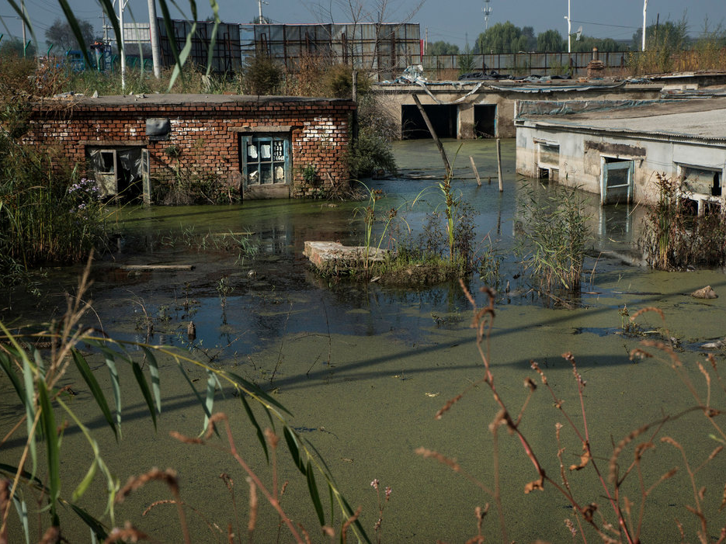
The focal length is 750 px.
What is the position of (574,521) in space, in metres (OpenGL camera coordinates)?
(0.97, -1.14, -3.44)

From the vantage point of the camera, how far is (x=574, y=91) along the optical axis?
87.9 ft

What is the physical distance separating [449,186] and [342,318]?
2.17 m

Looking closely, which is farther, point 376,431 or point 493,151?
point 493,151

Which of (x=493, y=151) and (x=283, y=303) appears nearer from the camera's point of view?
(x=283, y=303)

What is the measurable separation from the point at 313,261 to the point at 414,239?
6.61 feet

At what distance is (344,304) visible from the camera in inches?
293

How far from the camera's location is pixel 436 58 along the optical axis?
39.0m

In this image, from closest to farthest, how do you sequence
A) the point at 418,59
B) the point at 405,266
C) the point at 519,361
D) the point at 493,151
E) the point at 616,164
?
1. the point at 519,361
2. the point at 405,266
3. the point at 616,164
4. the point at 493,151
5. the point at 418,59

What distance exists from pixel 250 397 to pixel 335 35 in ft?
114

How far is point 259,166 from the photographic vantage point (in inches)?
592

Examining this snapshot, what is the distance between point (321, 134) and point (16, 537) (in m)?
12.1

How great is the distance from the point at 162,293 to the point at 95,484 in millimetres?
4174

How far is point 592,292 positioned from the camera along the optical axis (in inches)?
304

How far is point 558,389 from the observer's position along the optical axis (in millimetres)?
5080

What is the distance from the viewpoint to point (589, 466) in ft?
13.3

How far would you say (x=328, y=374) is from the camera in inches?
216

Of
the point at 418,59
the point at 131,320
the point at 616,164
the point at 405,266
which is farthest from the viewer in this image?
the point at 418,59

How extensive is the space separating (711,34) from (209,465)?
3226 cm

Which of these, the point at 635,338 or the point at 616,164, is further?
the point at 616,164

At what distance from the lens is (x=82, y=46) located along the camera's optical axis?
1704 millimetres

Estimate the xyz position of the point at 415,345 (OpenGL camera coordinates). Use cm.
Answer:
(43, -60, -615)

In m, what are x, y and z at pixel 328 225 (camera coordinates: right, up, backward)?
(-0.55, 0.75, -12.14)
